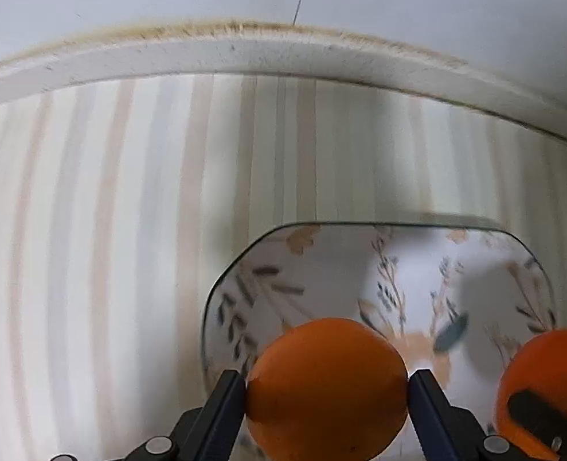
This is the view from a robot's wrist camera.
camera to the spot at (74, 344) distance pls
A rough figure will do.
about 0.20 m
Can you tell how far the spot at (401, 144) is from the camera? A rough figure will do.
about 0.26 m
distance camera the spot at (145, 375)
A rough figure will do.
about 0.20 m
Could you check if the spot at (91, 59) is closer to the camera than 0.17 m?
no
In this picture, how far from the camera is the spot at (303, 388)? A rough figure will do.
about 0.09 m
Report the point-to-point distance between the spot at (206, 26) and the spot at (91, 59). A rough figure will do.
about 0.10 m
